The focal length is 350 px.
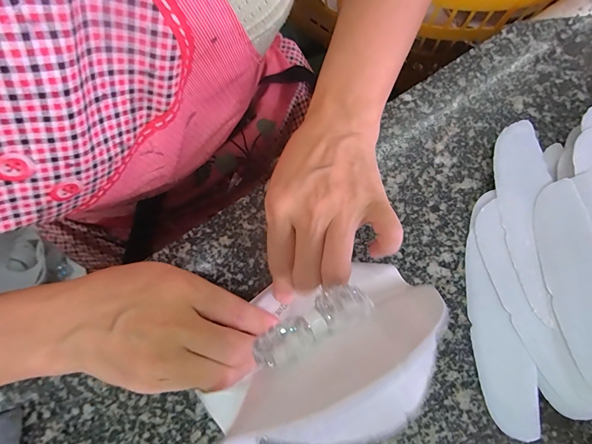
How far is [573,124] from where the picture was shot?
0.262 meters

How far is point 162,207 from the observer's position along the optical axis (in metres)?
0.340

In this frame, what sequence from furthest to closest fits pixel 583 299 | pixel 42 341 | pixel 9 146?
pixel 583 299 > pixel 42 341 > pixel 9 146

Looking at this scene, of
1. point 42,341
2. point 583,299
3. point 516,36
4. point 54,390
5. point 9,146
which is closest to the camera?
point 9,146

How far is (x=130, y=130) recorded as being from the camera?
213 mm

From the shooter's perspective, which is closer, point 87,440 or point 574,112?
point 87,440

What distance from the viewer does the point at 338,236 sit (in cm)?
19.2

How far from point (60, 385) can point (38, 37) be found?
0.217 m

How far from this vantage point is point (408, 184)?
262 mm

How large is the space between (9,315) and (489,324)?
11.35 inches

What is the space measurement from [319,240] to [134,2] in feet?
0.467

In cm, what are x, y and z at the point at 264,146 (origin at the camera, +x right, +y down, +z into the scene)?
(-3.0, -7.5, 35.0)

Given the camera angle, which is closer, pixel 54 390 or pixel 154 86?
pixel 154 86

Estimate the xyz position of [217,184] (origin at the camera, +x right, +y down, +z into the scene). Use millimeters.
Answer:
(-77, -38, 354)

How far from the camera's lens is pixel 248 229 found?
26.3 centimetres

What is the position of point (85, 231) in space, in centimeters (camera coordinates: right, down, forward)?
(-21.3, 1.0, 37.5)

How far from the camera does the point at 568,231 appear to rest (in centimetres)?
22.8

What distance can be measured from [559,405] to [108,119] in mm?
328

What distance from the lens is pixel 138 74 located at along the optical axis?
0.628 feet

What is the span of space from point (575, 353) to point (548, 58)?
0.234 m

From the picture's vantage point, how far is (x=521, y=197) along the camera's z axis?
0.243 meters

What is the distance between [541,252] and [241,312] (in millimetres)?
209

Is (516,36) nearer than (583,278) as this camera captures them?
No
